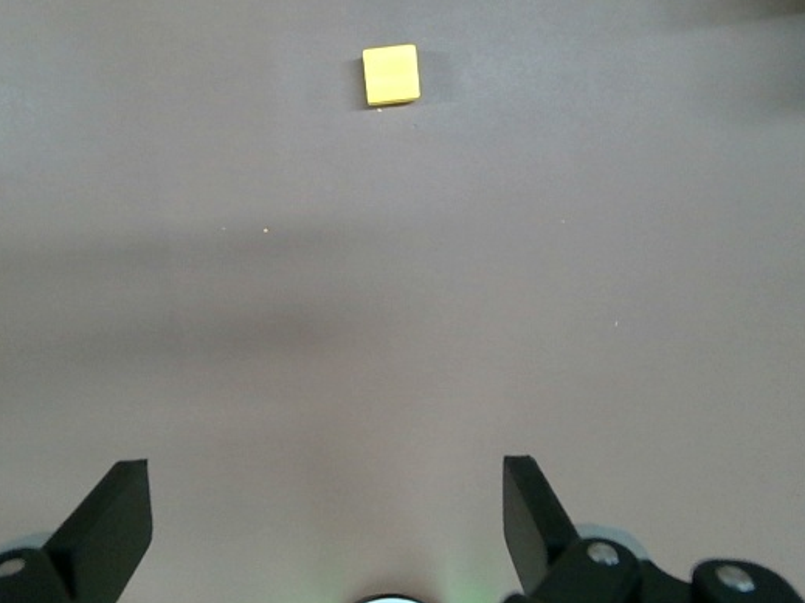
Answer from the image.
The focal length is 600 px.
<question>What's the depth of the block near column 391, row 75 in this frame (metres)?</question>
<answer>About 0.562 m.</answer>
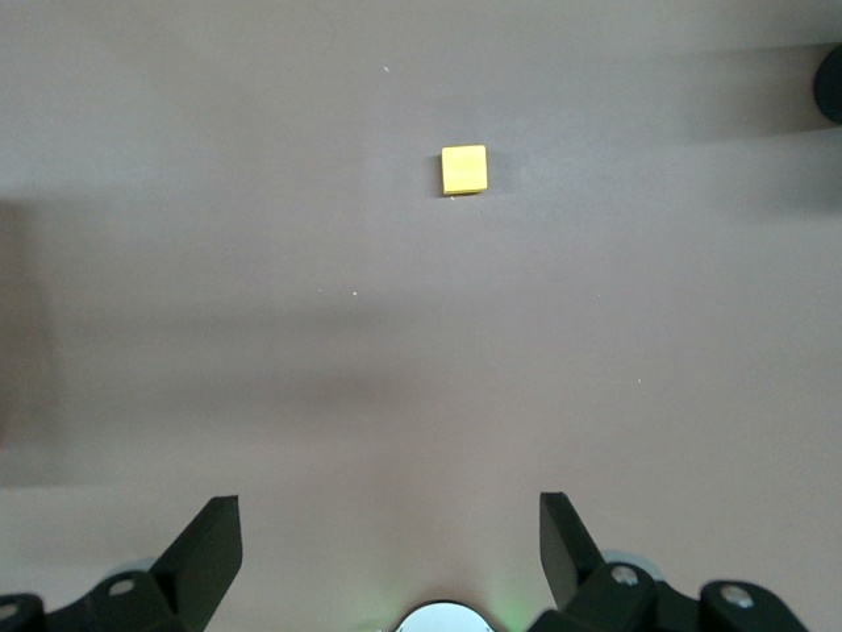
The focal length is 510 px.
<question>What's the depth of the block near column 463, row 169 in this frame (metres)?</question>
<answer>About 0.585 m.</answer>
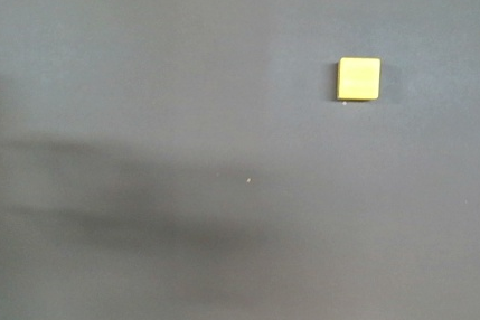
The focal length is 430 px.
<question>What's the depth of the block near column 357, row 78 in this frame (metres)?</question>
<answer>About 0.543 m.</answer>
